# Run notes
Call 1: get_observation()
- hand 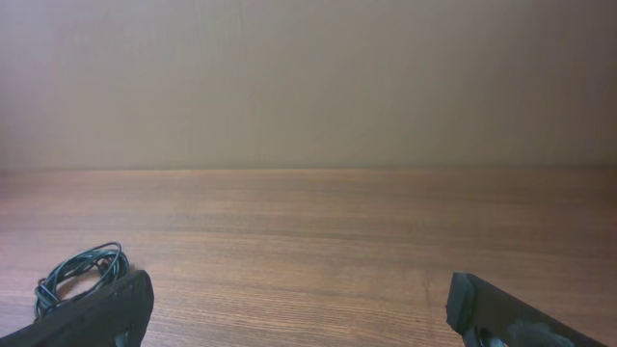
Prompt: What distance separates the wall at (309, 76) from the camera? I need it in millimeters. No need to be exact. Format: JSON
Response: {"result_mm": 572}

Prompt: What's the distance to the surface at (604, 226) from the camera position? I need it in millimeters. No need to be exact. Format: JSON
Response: {"result_mm": 399}

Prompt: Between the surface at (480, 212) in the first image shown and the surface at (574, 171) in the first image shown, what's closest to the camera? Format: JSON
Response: {"result": "surface at (480, 212) in the first image shown"}

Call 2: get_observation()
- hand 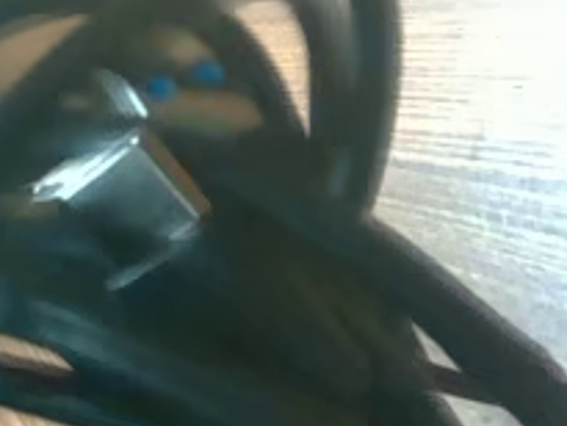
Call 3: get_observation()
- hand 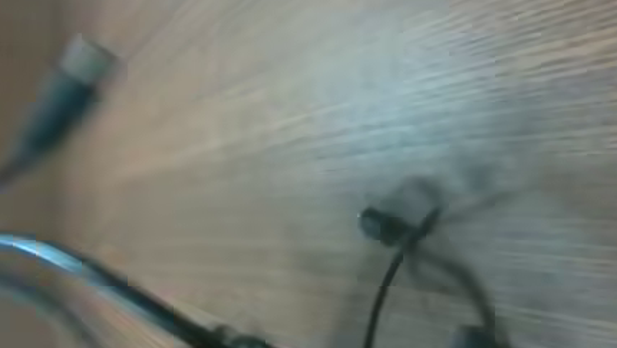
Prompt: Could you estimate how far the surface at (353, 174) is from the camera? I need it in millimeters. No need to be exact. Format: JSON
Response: {"result_mm": 242}

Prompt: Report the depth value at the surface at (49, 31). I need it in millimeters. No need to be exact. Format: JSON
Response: {"result_mm": 887}

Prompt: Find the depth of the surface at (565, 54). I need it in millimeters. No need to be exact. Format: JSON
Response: {"result_mm": 155}

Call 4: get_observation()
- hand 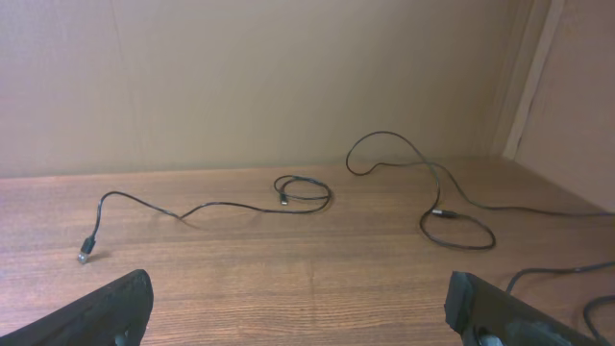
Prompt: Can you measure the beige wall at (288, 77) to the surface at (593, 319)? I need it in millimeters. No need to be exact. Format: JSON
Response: {"result_mm": 526}

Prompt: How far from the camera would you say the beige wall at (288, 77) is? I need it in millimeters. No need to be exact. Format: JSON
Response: {"result_mm": 577}

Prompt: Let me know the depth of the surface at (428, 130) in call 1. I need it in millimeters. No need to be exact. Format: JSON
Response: {"result_mm": 577}

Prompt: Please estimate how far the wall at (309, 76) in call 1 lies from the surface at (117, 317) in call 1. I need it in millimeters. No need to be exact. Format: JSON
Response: {"result_mm": 541}

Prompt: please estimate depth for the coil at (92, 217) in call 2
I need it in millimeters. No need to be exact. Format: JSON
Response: {"result_mm": 80}

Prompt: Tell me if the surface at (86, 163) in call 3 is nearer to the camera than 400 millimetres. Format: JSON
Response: {"result": false}

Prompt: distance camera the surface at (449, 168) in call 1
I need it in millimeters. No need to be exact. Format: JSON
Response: {"result_mm": 589}

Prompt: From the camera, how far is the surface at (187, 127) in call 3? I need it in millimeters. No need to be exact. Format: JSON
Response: {"result_mm": 412}

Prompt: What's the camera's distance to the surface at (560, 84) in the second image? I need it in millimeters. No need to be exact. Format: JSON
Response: {"result_mm": 267}

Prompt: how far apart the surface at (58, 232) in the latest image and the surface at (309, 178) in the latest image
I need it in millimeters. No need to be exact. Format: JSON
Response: {"result_mm": 395}

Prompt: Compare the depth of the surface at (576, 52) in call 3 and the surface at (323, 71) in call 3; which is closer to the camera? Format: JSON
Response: {"result": "surface at (576, 52) in call 3"}

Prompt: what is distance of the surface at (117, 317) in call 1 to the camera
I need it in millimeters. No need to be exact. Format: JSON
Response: {"result_mm": 77}

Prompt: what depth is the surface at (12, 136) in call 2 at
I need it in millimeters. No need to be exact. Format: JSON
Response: {"result_mm": 77}

